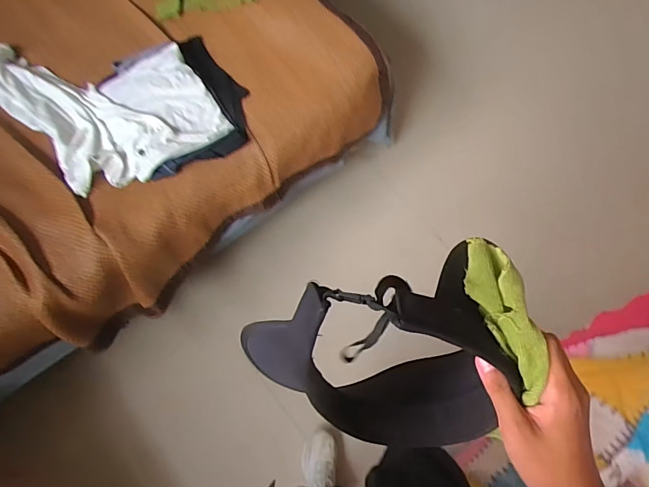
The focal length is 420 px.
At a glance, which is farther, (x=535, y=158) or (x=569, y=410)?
(x=535, y=158)

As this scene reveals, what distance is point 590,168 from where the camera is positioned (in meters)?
2.042

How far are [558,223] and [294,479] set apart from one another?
1.659 meters

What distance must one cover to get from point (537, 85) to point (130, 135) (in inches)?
73.38

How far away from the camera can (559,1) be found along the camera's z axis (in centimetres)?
187.2

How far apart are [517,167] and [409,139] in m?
0.639

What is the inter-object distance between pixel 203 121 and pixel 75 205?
0.364 meters

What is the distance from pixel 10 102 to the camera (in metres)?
1.074

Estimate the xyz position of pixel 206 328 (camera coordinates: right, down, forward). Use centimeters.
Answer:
(-39.0, 28.4, 141.5)

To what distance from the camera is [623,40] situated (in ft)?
6.357

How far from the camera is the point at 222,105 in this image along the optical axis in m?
1.111

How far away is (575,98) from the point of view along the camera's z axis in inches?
79.59

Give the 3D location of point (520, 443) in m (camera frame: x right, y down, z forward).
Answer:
(0.151, 0.155, 0.321)

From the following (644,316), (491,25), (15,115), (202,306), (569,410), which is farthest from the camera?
(491,25)

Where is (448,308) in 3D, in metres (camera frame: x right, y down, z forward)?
(0.096, 0.050, 0.323)

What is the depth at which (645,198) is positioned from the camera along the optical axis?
1999 millimetres

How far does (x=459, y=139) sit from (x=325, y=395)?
5.907ft

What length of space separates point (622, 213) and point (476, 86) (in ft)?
3.115

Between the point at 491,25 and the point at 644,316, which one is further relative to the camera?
the point at 491,25

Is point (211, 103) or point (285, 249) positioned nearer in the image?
point (211, 103)

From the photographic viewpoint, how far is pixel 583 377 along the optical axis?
2.721 ft

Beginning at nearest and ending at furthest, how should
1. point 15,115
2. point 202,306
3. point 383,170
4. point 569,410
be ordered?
point 569,410, point 15,115, point 202,306, point 383,170

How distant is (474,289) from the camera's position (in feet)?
1.110
